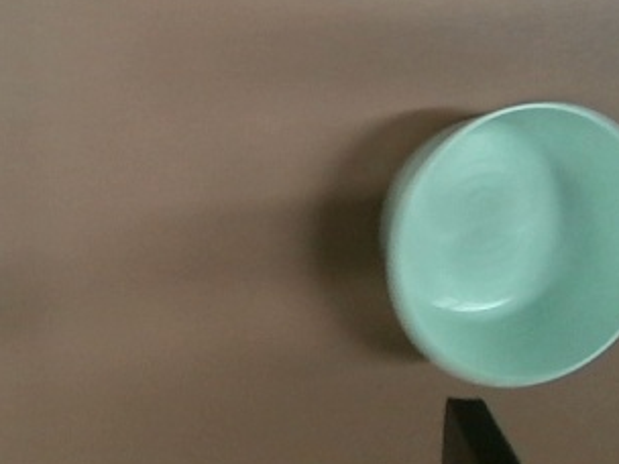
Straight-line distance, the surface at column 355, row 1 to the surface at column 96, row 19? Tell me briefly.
~109 mm
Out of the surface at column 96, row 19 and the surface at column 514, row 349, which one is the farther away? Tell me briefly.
Looks like the surface at column 514, row 349.
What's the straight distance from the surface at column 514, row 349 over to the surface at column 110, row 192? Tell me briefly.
About 190 mm.
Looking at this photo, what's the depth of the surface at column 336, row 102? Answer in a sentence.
Its depth is about 342 mm.
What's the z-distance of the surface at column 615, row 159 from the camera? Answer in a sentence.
It's about 343 mm away.
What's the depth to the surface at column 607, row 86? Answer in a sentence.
It's roughly 370 mm from the lens.
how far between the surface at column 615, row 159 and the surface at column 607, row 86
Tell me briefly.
Straight line: 47 mm.
